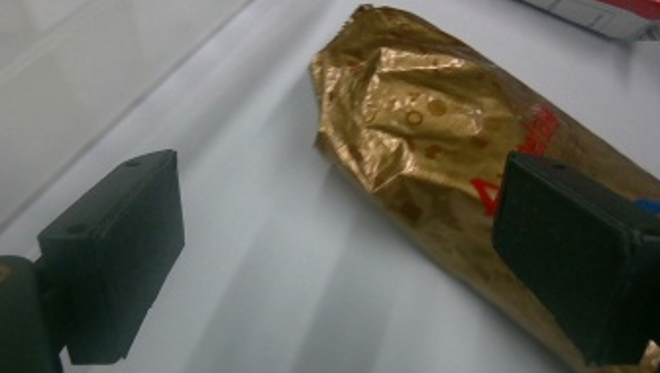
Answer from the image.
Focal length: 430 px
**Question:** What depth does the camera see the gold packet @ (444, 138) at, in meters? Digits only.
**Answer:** 0.139

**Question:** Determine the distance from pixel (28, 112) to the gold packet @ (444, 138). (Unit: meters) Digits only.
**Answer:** 0.119

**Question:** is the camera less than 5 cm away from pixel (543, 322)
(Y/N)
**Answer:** N

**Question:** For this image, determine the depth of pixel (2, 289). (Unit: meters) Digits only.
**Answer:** 0.061

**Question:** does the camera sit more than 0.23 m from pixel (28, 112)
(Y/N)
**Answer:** N

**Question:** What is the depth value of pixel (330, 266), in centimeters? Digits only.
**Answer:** 13.9

